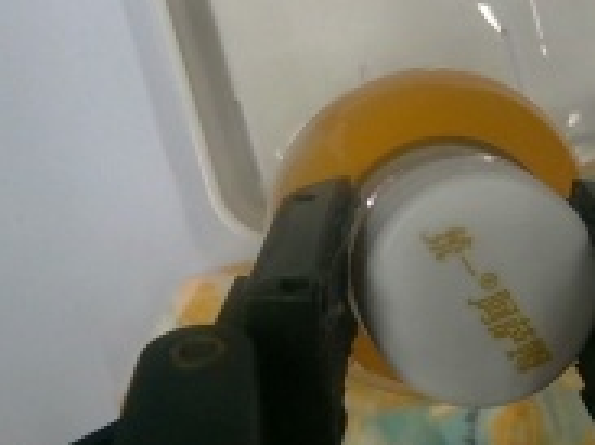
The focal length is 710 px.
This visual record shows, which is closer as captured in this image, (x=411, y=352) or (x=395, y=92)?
(x=411, y=352)

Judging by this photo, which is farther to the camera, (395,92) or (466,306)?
(395,92)

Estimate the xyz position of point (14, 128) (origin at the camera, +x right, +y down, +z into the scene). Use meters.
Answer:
(-0.113, -0.039, 0.302)

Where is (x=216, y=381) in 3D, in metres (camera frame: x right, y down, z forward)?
(-0.007, 0.015, 0.069)

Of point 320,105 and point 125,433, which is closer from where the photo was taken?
point 125,433

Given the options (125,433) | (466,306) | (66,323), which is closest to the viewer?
(125,433)

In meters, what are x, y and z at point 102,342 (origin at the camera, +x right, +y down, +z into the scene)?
(-0.081, 0.051, 0.314)

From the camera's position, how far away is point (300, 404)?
0.079m

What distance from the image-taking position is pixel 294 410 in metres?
0.080

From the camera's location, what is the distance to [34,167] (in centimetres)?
30.4

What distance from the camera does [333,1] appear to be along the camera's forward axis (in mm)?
290

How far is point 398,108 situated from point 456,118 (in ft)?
0.033

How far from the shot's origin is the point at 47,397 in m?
0.317

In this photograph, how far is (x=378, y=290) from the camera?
8.8 centimetres

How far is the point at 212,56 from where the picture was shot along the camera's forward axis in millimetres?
294

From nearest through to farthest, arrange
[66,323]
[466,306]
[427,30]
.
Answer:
[466,306] → [427,30] → [66,323]

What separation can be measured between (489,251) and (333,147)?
0.143 feet

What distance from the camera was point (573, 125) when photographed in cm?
29.6

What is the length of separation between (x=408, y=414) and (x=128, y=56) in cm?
19.5

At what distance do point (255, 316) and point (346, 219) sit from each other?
2.7 centimetres

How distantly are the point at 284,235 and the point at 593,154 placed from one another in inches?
8.38

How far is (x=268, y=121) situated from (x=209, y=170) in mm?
42

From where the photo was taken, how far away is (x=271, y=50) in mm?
294
